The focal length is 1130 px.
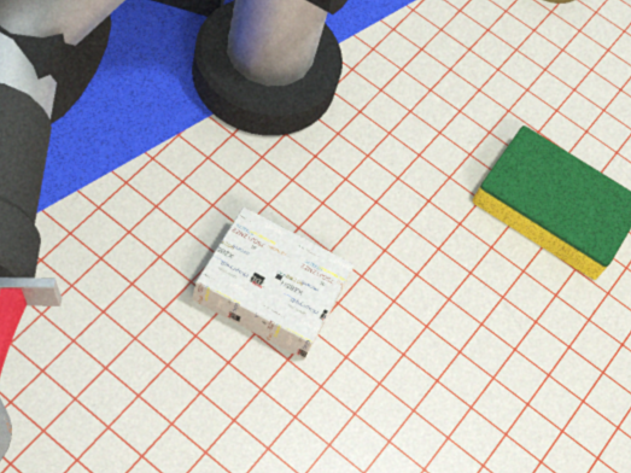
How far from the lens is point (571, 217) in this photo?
84.3 centimetres

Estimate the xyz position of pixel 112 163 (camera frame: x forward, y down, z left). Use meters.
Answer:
(0.825, -0.054, 0.149)

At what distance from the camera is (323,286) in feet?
2.543

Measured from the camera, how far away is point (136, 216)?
0.808 m

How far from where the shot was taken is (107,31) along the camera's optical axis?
0.728 meters

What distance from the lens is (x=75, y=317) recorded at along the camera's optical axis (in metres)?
0.761

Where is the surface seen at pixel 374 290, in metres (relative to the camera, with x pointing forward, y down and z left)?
(0.815, 0.039, -0.042)

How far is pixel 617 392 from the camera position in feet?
2.659

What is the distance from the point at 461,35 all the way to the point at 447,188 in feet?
0.506

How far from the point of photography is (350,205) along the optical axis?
2.775ft

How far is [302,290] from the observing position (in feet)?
2.529

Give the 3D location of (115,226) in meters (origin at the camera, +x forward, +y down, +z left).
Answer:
(0.801, -0.007, 0.143)

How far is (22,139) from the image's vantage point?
2.080 ft

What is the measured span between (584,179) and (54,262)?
39.8 centimetres
